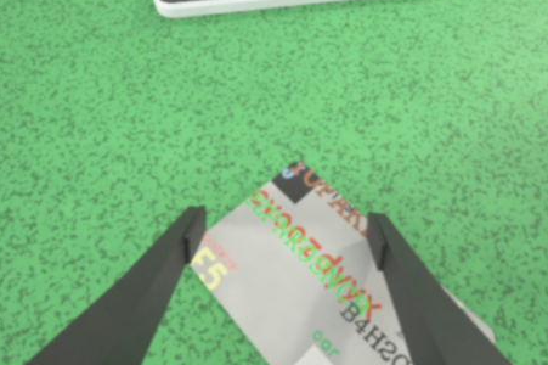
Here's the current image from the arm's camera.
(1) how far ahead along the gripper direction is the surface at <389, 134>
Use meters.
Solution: Roughly 0.034 meters
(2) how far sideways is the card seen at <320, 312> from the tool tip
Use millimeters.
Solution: Right: 10 millimeters
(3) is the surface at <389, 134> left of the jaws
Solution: No
